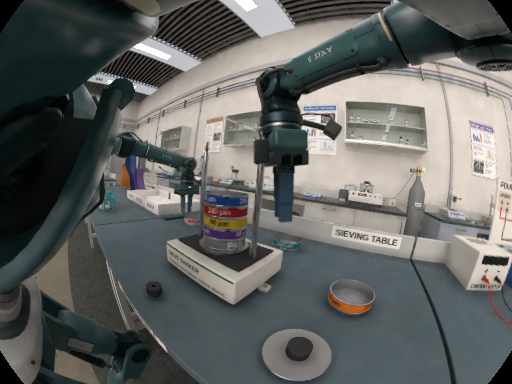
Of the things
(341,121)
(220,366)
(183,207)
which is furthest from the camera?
(341,121)

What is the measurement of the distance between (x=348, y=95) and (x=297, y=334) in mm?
3050

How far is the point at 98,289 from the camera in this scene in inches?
37.22

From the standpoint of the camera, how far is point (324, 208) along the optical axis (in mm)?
1909

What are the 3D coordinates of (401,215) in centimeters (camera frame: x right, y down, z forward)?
(149.0, 24.1, 143.2)

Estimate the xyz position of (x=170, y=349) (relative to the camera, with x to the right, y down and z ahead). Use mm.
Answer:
(-124, 229, 172)

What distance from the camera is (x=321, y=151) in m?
2.625

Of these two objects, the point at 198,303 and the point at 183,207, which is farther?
the point at 183,207

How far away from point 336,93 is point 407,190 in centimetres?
183.2

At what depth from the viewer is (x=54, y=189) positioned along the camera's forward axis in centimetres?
6.7

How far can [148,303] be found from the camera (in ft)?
0.844

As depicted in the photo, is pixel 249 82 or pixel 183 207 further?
pixel 249 82

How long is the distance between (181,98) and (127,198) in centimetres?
477.7

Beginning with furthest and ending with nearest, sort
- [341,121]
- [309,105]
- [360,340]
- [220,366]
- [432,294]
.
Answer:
[309,105] > [341,121] > [432,294] > [360,340] > [220,366]

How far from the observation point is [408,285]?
336 millimetres

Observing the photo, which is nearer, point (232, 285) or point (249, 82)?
point (232, 285)

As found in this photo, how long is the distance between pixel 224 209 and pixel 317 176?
8.328ft

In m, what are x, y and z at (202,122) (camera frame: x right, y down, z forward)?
(-1.333, -1.732, 4.166)

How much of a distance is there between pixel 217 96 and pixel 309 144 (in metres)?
2.558

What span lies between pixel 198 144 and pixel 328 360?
180.45 inches

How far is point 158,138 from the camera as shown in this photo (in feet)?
18.247

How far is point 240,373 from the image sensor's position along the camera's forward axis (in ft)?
0.502

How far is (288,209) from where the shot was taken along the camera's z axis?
0.266m
